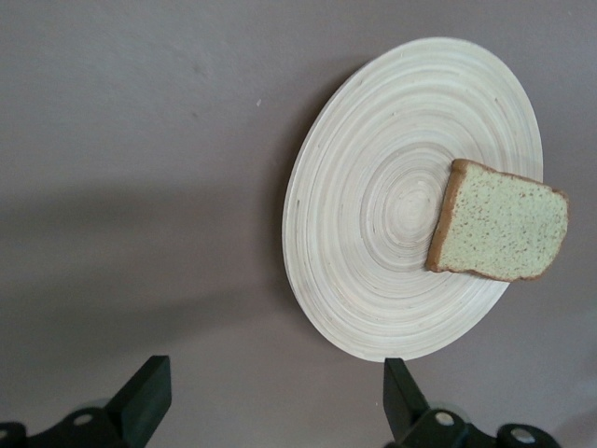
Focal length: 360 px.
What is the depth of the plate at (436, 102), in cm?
31.9
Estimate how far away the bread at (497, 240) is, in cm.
36.3
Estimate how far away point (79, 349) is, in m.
0.27
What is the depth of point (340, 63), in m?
0.30
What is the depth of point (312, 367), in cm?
36.5
